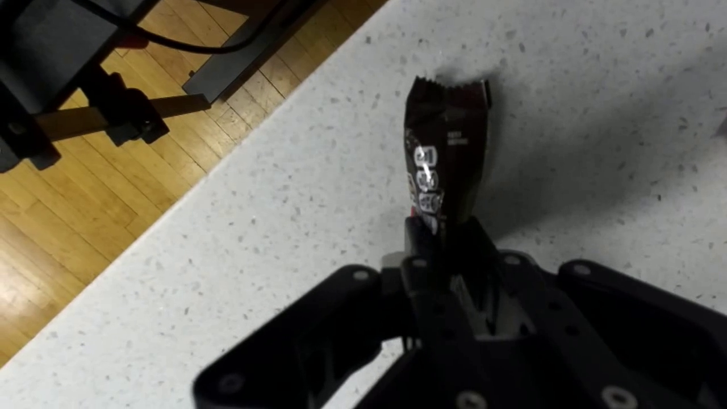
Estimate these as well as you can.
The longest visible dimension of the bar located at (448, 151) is 5.2 centimetres.
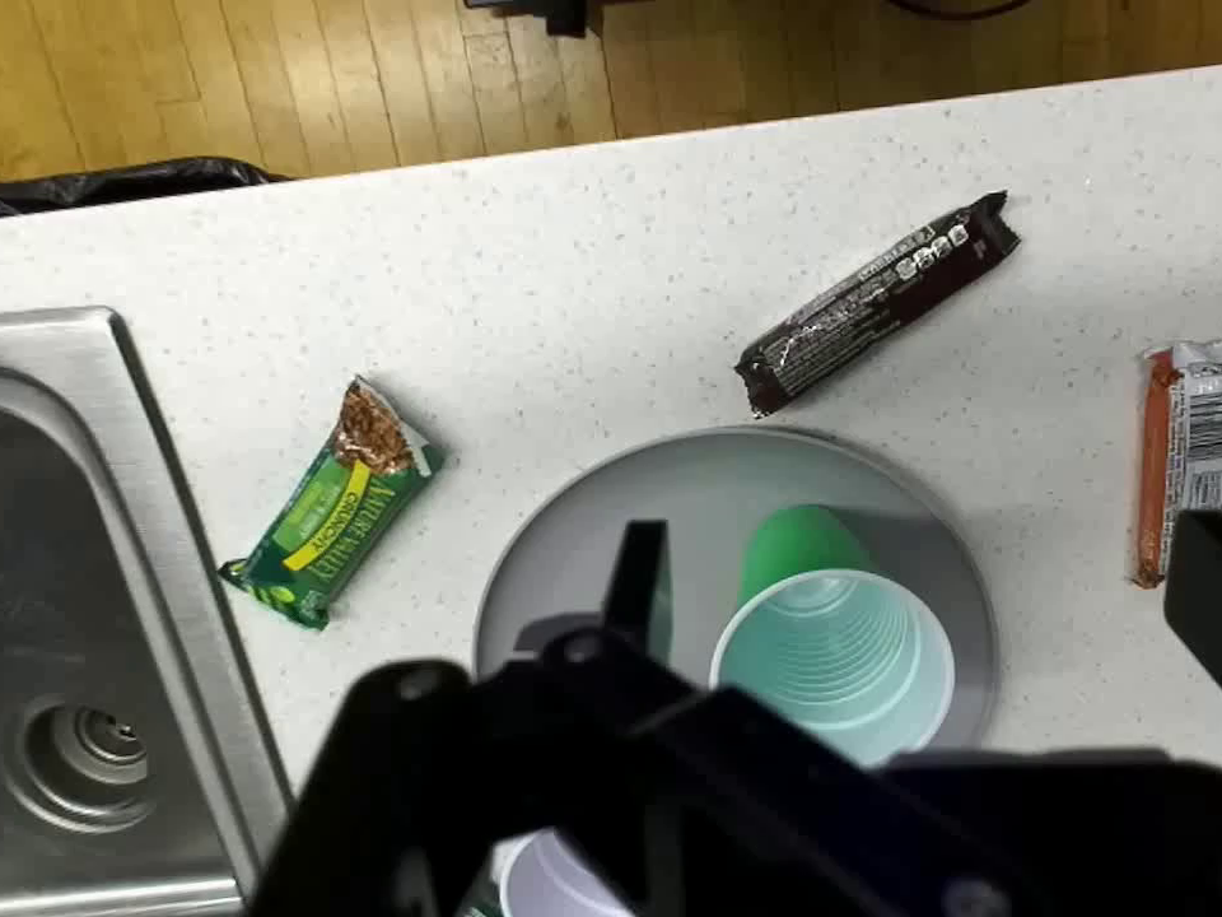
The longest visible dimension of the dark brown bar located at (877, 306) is 13.3 centimetres.
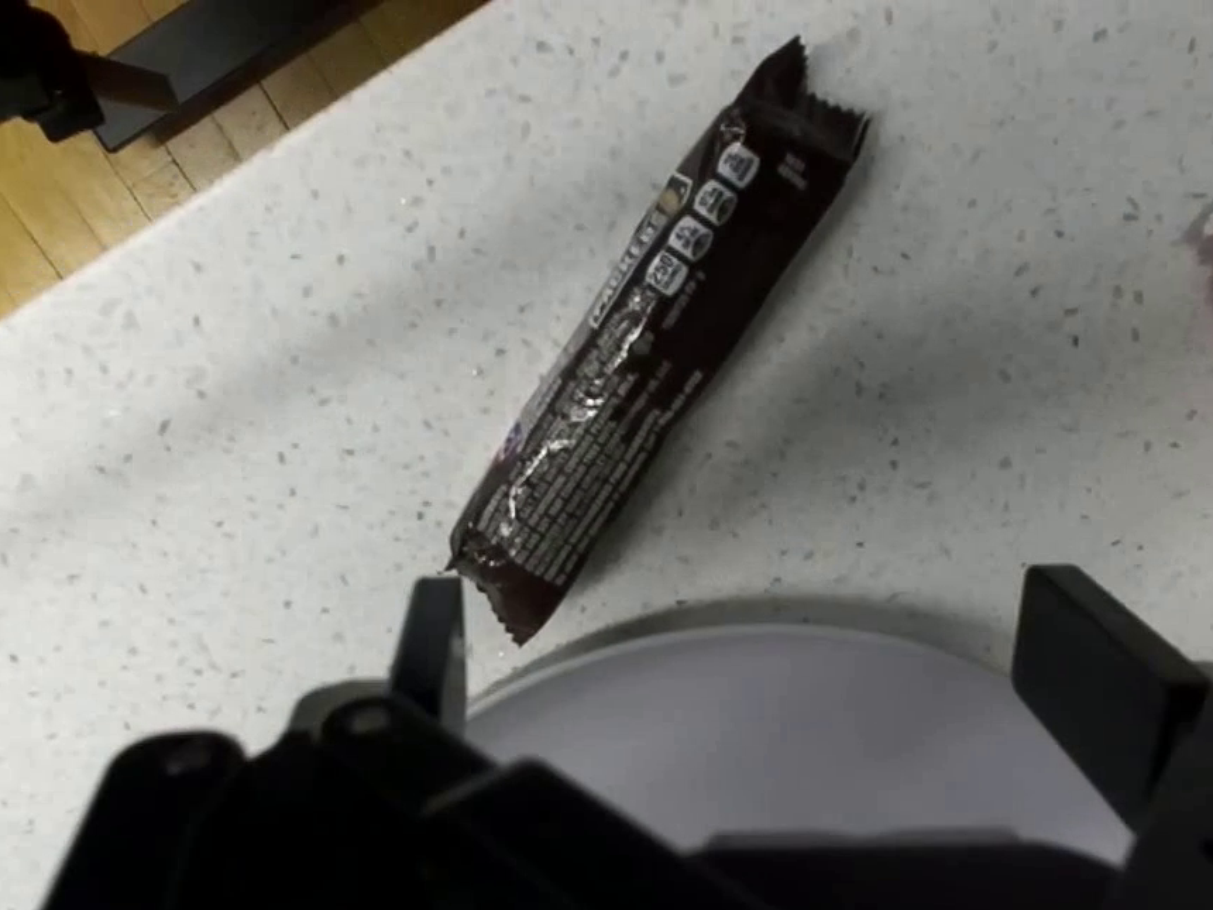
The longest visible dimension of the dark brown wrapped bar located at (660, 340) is 13.2 centimetres.
